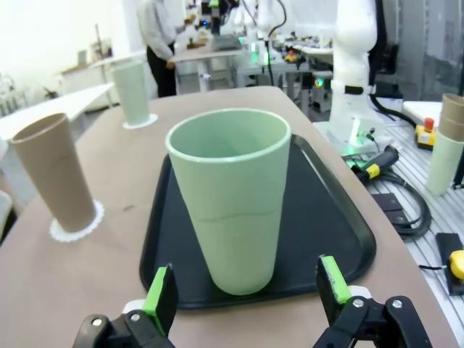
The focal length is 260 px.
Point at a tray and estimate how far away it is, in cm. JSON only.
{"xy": [321, 222], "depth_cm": 31.4}
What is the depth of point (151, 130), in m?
0.614
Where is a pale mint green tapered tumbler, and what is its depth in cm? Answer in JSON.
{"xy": [243, 157], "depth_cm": 14.6}
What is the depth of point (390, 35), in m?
2.909
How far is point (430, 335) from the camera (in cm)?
16.5
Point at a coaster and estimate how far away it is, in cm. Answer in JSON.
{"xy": [59, 233], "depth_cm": 33.3}
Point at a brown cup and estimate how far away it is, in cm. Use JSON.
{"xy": [44, 146], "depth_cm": 25.3}
